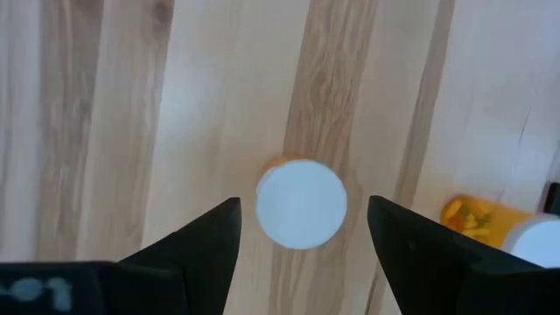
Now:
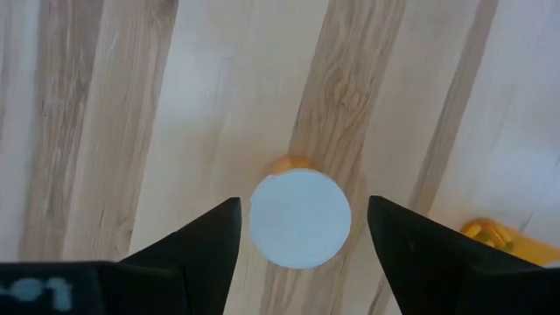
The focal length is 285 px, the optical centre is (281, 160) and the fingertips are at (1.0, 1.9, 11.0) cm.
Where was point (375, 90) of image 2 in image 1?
[356, 89]
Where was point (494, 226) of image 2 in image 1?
[474, 201]
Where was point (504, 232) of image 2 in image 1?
[482, 205]
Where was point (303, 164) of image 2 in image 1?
[299, 157]
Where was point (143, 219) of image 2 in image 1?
[152, 226]
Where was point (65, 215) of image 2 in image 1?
[75, 230]
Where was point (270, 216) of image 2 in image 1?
[277, 202]
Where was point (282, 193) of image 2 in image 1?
[285, 181]
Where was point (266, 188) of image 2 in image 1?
[271, 178]
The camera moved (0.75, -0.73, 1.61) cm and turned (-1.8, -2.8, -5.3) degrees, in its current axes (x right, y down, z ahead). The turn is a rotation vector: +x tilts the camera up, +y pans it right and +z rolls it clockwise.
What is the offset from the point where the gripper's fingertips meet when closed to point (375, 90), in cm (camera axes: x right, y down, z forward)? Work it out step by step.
In image 1: (356, 89)
Lens distortion: small
With the camera's turn undone = (356, 89) rotated by (1.8, 2.8, 5.3) degrees = (379, 86)
Disparity in x = 379 - 375 = 4 px, too small to triangulate
Depth ≈ 18.5 cm
Right of the camera = (x - centre x) × depth / focal length = (375 - 281) × 18.5 / 285 = 6.1 cm
Down from the camera = (y - centre y) × depth / focal length = (90 - 160) × 18.5 / 285 = -4.5 cm
From the fingertips = (right, down, depth) - fingertips = (6.1, -4.5, 18.5) - (1.0, 1.9, 11.0) = (5.1, -6.4, 7.5) cm
Is that point where the fingertips would close? no
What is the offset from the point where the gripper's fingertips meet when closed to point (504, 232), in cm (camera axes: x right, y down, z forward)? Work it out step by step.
In image 1: (482, 205)
Lens distortion: small
With the camera's turn undone = (482, 205) rotated by (1.8, 2.8, 5.3) degrees = (498, 217)
Disparity in y = 217 - 232 = -15 px
Pixels from centre = 217 - 160 = 57 px
Depth = (focal length × move down - pixels from centre × move ahead) / disparity = (285 × (-0.73) - 57 × 1.61) / (-15) = (-208.05 - 91.77) / (-15) = -299.82 / (-15) = 20.0 cm
Right of the camera ≈ 15.9 cm
Down from the camera ≈ 5.1 cm
From the fingertips = (right, down, depth) - fingertips = (15.9, 5.1, 20.0) - (1.0, 1.9, 11.0) = (14.9, 3.2, 9.0) cm
Is that point where the fingertips would close? no
